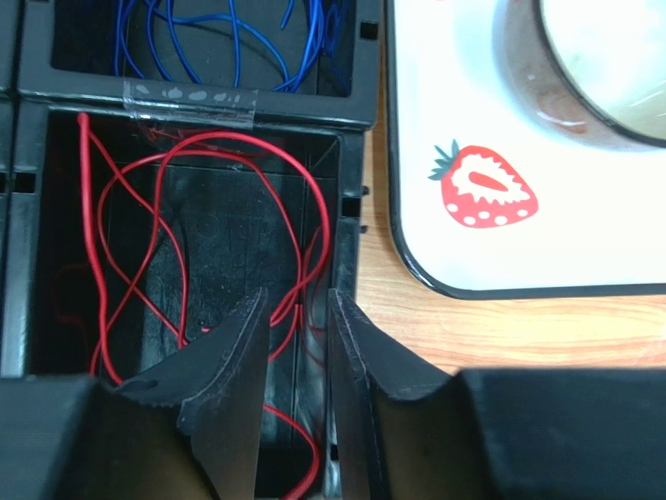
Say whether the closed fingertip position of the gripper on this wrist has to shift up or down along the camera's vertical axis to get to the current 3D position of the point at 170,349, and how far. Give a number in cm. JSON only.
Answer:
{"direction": "down", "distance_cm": 3.3}

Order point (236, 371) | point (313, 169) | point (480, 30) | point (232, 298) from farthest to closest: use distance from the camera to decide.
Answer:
1. point (480, 30)
2. point (232, 298)
3. point (313, 169)
4. point (236, 371)

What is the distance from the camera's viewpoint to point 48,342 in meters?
0.152

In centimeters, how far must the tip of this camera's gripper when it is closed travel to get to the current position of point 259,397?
3.9

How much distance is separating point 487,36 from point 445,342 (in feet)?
0.569

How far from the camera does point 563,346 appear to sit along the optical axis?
269 millimetres

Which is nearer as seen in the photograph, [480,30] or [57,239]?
[57,239]

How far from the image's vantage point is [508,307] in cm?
26.3

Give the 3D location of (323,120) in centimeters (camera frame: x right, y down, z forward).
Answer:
(-0.4, -4.5, 15.6)

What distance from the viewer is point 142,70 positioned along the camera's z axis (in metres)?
0.216

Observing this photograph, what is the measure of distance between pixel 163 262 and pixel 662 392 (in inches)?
8.45

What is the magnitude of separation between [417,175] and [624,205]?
0.421 ft

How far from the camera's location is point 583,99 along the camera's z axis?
0.194 m

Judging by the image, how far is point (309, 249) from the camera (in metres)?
0.223

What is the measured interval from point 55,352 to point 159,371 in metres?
0.109

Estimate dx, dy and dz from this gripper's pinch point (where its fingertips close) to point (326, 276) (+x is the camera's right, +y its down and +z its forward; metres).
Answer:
(0.009, -0.007, 0.019)

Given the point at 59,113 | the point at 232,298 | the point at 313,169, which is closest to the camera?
the point at 59,113

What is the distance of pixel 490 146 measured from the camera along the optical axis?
0.257 meters

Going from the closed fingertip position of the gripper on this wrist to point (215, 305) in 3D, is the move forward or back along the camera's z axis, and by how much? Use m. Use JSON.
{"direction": "forward", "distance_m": 0.076}

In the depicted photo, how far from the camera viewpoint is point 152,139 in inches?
6.79

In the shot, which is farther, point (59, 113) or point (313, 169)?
point (313, 169)

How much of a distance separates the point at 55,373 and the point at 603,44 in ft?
1.021

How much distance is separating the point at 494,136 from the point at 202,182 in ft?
0.534

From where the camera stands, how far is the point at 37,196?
13.8cm

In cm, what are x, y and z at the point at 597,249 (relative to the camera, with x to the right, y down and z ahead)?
(15.2, 0.0, 26.9)

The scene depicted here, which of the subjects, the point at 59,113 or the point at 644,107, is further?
the point at 644,107

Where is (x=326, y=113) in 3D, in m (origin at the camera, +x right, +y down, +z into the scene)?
(-0.003, -0.047, 0.155)
